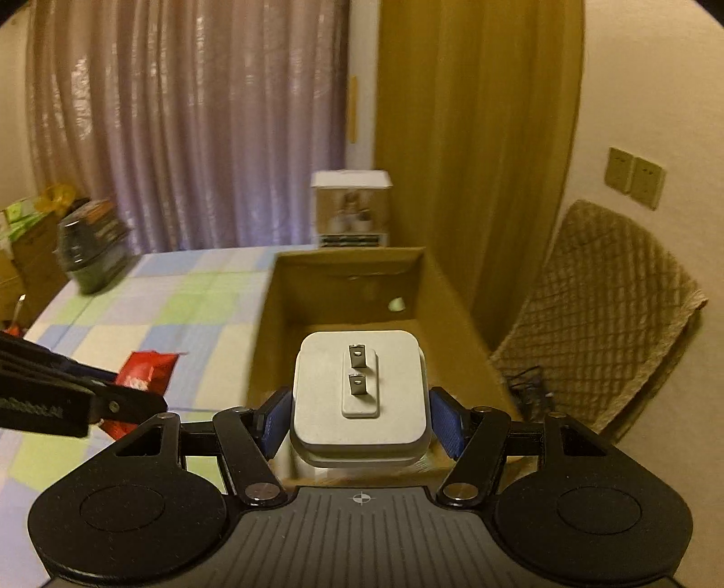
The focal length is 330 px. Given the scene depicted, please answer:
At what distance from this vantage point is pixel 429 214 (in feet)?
2.448

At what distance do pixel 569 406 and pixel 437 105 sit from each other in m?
0.699

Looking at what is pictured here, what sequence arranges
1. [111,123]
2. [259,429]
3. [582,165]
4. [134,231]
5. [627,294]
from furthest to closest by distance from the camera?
[134,231], [111,123], [582,165], [627,294], [259,429]

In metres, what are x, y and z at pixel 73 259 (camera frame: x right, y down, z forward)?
(-0.593, -0.112, 0.511)

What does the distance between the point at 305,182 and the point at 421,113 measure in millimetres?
959

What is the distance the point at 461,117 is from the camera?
61.2 cm

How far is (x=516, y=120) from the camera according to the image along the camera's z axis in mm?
619

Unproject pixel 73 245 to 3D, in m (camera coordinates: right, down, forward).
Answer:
(-0.587, -0.140, 0.501)

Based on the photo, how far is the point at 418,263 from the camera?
48.0cm

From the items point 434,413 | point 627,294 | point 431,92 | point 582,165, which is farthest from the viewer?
point 582,165

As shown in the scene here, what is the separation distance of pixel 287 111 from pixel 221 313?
1128 mm

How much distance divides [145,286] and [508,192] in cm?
85.1

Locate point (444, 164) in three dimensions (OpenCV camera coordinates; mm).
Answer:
(184, -326, 675)

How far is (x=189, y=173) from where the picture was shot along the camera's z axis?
135.4cm

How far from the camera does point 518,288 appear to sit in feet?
2.957

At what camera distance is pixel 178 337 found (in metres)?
0.497

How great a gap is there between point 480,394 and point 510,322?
29.88 inches

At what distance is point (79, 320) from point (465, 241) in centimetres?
89.4

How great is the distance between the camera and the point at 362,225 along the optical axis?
58.4 centimetres

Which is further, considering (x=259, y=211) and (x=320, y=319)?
(x=259, y=211)

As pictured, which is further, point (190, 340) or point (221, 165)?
point (221, 165)

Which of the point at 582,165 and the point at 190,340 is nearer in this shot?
the point at 190,340

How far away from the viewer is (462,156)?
665 mm
